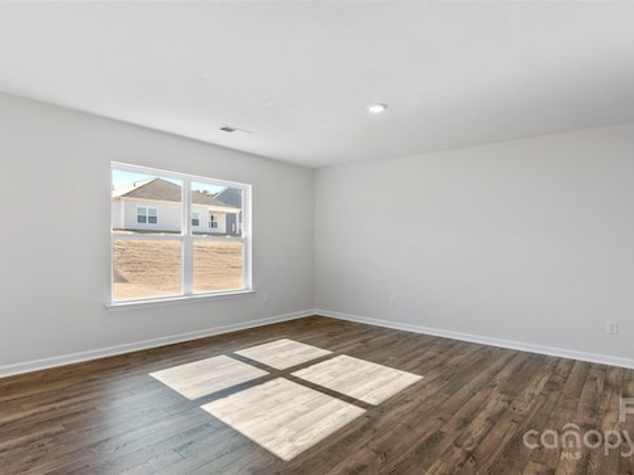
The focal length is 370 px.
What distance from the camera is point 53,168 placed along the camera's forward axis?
3652 mm

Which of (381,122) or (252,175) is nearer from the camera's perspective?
(381,122)

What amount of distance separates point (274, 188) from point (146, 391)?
3.47 meters

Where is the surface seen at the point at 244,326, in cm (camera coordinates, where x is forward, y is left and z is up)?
(526, 101, -125)

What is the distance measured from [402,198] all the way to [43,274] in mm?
4276

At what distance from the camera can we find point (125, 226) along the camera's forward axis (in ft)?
13.8

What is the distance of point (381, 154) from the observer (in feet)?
17.1

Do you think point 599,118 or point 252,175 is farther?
point 252,175

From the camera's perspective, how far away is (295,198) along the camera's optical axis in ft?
20.0

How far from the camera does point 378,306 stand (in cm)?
554

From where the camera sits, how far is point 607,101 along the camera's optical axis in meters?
3.08

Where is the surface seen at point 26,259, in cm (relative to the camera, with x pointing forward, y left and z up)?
(350, 264, -20)

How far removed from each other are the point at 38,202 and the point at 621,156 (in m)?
5.76

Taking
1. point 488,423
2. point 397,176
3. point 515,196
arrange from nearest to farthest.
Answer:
point 488,423 < point 515,196 < point 397,176

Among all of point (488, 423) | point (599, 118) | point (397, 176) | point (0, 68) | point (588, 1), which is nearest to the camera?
point (588, 1)

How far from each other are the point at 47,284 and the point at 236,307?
2202 millimetres

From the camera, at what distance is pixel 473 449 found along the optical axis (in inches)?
84.2

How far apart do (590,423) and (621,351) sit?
170cm

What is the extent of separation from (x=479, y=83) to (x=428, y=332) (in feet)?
10.9

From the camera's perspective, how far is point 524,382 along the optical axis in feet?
10.5

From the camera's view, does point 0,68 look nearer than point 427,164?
Yes

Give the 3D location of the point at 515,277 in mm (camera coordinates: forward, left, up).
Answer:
(4292, -2381, -479)

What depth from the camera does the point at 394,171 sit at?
5386 mm
